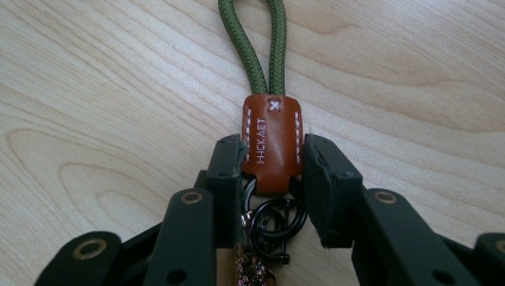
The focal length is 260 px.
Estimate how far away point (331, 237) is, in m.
0.076
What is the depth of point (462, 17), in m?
0.125
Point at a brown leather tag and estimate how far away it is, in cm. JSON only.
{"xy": [272, 130], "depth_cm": 8.9}
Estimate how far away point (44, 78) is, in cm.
12.0
